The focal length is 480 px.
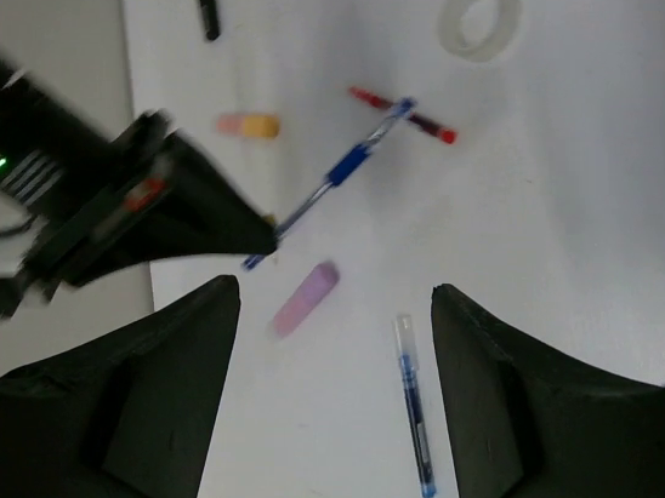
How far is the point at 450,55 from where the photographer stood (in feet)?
1.120

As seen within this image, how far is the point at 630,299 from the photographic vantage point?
0.870 feet

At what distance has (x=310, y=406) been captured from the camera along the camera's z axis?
0.472m

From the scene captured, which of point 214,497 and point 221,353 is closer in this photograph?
point 221,353

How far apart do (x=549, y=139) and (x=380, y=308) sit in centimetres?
18.7

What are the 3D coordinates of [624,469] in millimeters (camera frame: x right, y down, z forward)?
(31, 24, 50)

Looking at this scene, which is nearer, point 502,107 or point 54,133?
point 54,133

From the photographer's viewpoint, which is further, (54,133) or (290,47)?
(290,47)

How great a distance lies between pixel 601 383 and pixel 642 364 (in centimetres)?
24.0

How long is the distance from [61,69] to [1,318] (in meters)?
0.519

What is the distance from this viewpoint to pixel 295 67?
46.6cm

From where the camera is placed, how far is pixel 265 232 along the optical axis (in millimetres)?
287

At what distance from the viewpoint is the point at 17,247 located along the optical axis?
11.24 inches

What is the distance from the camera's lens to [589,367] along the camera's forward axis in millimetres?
81

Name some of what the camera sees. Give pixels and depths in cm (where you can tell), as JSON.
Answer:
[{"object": "clear tape ring", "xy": [483, 18]}, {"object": "lilac marker", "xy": [303, 299], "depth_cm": 46.3}]

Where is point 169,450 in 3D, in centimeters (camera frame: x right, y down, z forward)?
(-3.3, 4.1, 9.9)

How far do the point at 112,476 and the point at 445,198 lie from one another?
1.010ft

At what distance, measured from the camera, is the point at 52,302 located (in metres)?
0.633
